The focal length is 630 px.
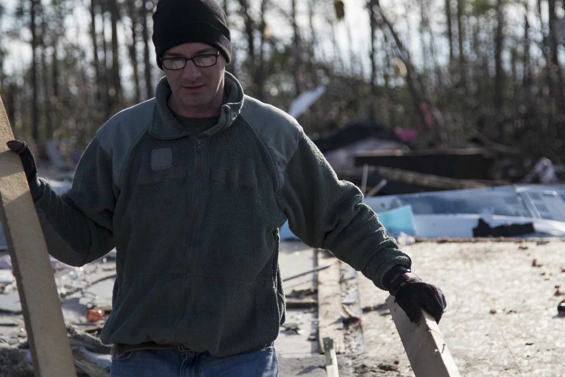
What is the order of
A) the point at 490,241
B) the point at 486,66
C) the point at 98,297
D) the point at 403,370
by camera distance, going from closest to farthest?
the point at 403,370
the point at 98,297
the point at 490,241
the point at 486,66

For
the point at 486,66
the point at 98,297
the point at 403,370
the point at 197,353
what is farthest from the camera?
the point at 486,66

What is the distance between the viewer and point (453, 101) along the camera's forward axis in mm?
18900

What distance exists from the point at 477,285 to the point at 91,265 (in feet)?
11.8

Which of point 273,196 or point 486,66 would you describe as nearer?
point 273,196

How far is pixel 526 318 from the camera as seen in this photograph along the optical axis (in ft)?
13.0

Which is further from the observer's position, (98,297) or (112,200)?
(98,297)

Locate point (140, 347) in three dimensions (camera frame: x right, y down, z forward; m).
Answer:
(-0.43, 0.48, 1.94)

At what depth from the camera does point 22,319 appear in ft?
14.5

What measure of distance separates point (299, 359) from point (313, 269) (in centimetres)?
159

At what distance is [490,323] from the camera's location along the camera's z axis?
3.90m

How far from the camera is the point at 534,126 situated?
13.5 m

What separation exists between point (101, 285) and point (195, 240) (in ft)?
12.1

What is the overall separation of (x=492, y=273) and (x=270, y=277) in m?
3.44

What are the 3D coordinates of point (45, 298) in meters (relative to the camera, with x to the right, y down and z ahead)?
(-0.69, 0.32, 1.87)

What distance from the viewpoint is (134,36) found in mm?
20005

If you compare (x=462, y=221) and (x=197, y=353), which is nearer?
(x=197, y=353)

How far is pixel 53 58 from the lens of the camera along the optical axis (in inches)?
1111

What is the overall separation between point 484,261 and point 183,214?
4.04 meters

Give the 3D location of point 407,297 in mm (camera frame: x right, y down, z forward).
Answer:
(389, 339, 1973)

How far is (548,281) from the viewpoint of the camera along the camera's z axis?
4.72m

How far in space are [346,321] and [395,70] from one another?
14178 millimetres

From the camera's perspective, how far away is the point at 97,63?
20564 mm
